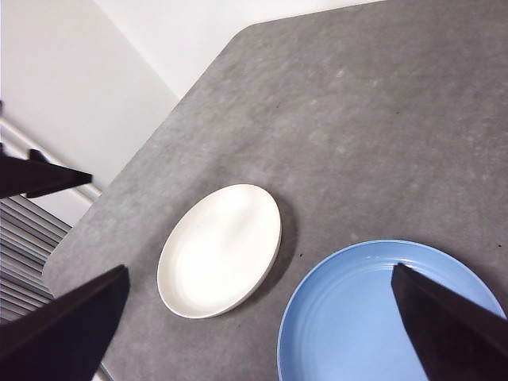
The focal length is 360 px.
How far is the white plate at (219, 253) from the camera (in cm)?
46.6
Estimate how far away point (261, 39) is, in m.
0.843
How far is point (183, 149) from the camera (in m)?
0.732
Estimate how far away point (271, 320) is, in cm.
40.4
